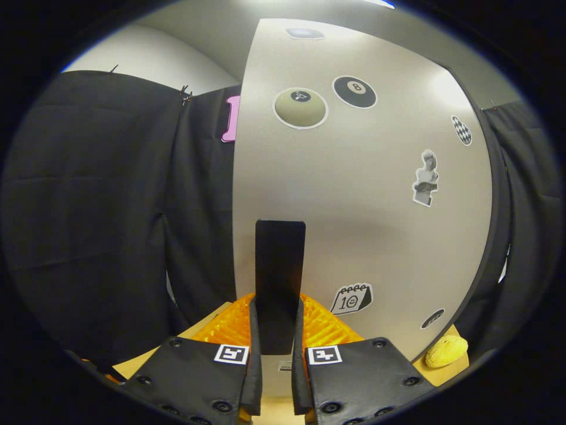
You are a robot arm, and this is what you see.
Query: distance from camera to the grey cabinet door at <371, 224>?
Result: about 16 centimeters
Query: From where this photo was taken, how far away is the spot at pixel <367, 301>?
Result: about 16 centimeters
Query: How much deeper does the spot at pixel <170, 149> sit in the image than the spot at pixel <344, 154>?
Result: about 72 centimeters
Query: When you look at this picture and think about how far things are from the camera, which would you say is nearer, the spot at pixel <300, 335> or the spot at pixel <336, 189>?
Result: the spot at pixel <300, 335>
